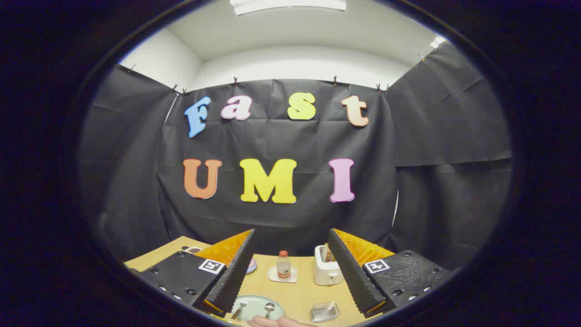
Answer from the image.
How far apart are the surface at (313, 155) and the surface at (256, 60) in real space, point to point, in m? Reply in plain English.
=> Around 1.254m, point to point.
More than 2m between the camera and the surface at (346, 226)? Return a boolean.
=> false
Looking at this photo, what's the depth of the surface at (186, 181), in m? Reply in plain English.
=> About 0.835m.
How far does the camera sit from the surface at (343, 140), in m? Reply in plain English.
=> The camera is 0.886m from the surface at (343, 140).
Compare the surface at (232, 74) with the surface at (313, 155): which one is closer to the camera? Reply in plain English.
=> That would be the surface at (313, 155).
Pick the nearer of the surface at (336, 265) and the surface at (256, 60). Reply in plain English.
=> It looks like the surface at (336, 265) is nearer.
